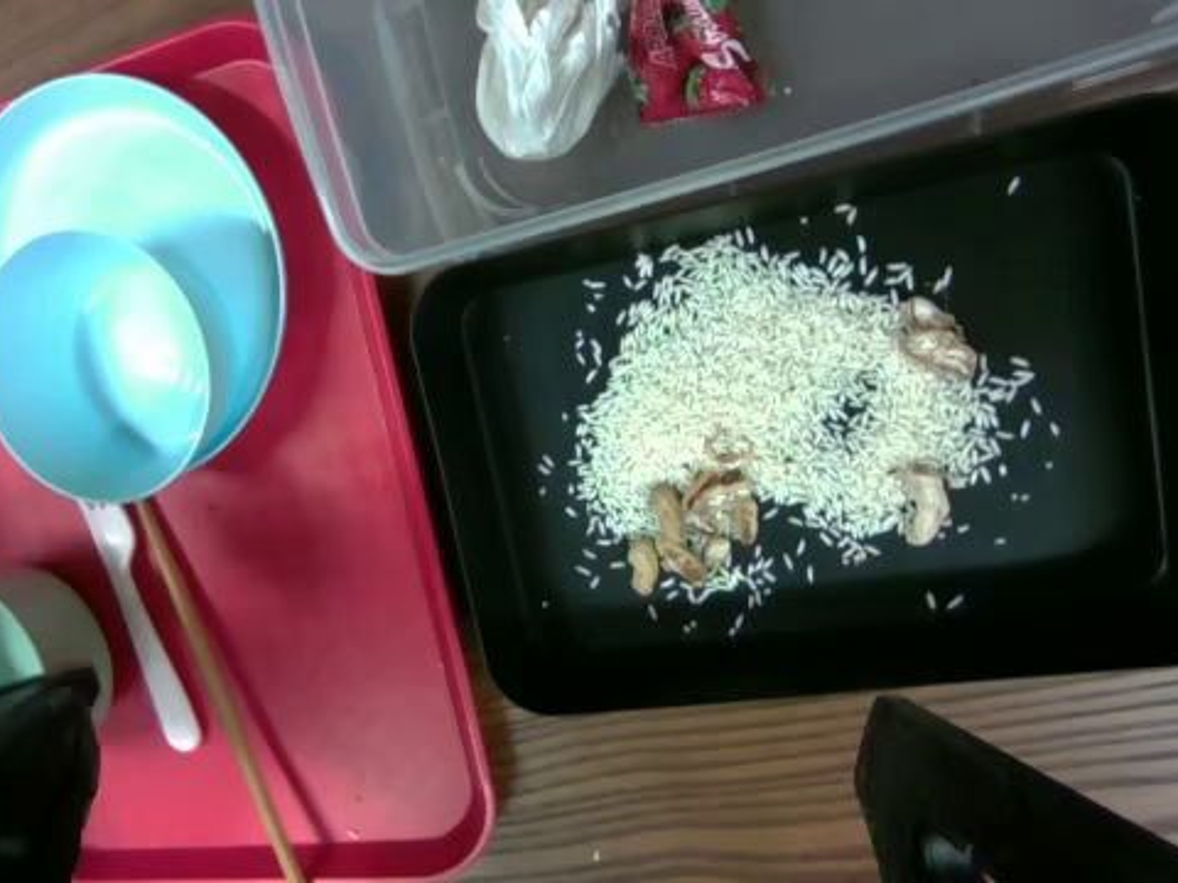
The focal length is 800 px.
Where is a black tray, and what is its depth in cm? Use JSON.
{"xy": [1103, 261], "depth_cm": 28.0}
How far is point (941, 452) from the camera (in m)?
0.303
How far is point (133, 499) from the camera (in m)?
0.358
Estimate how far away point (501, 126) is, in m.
0.293
